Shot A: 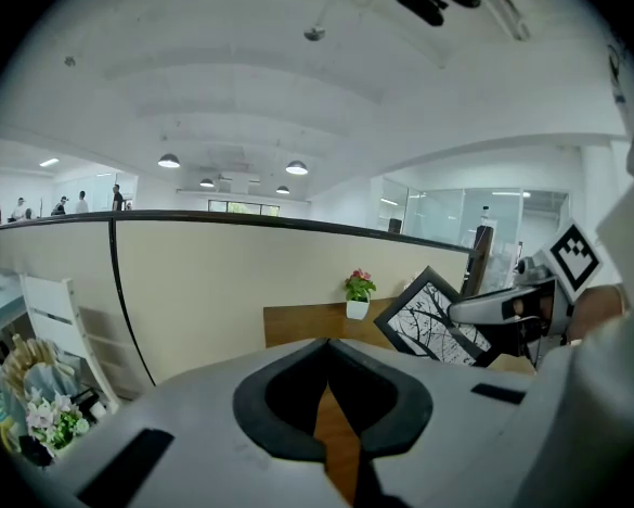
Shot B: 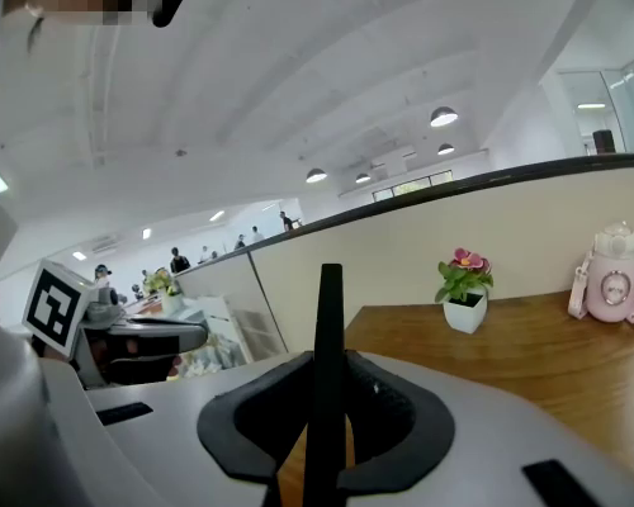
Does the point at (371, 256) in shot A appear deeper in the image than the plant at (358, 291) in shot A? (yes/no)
yes
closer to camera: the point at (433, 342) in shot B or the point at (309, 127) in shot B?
The point at (433, 342) in shot B, by the look of it.
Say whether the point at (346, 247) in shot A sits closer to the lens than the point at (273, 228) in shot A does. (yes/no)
no
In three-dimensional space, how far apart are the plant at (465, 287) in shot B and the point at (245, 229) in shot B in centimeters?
I'd say 554.9 cm.
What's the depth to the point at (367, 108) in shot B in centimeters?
Somewhere near 365.1 cm.
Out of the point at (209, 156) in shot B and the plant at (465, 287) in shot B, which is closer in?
That would be the plant at (465, 287) in shot B.
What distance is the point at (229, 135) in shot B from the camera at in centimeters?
Looks like 364.1 cm.
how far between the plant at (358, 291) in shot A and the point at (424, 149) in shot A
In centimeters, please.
Somewhere around 245.8 cm.
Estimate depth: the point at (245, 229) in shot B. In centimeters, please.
The depth is 527.6 cm.
